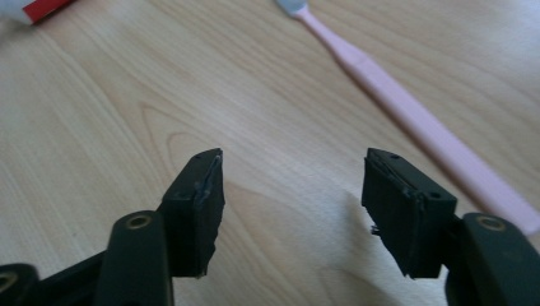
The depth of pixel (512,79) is 14 cm.
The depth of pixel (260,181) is 13 cm.
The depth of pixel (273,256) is 12 cm.
